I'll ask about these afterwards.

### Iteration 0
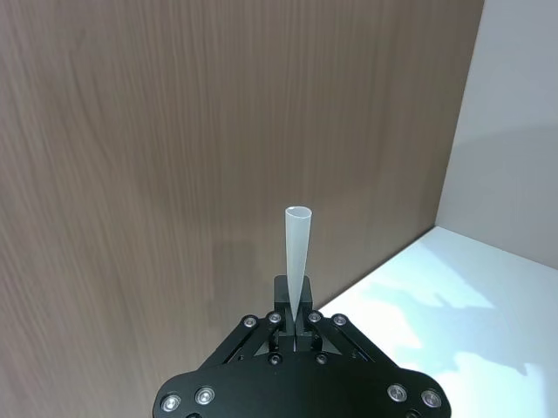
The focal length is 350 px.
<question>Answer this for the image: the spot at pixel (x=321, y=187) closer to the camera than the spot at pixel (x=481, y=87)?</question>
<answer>yes</answer>
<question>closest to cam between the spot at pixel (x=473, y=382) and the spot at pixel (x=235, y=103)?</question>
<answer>The spot at pixel (x=235, y=103) is closer.</answer>

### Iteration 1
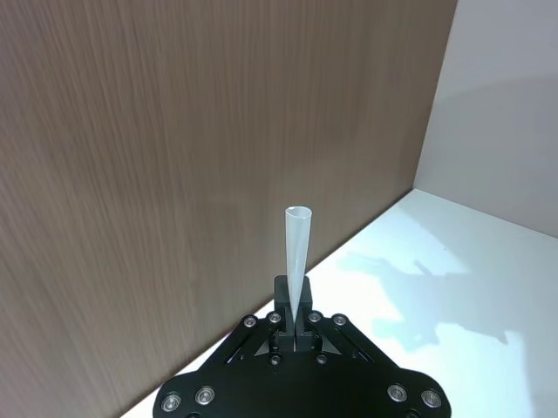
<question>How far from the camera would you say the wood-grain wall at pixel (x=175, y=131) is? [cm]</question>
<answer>About 26.8cm from the camera.</answer>
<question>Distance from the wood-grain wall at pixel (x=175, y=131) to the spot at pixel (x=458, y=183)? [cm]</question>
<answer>roughly 62.5cm</answer>
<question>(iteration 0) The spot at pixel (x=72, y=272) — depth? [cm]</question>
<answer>I'd say 25.7cm.</answer>
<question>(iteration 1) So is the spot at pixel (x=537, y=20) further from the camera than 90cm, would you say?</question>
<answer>no</answer>
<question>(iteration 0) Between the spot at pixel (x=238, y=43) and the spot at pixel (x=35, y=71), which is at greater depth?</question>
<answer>I'd go with the spot at pixel (x=238, y=43).</answer>
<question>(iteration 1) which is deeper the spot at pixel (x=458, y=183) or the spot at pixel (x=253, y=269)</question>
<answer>My answer is the spot at pixel (x=458, y=183).</answer>
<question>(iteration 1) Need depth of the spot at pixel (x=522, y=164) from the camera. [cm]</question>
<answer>About 61.1cm.</answer>
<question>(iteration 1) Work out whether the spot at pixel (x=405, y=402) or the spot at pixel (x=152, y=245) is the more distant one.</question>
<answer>The spot at pixel (x=152, y=245) is further away.</answer>
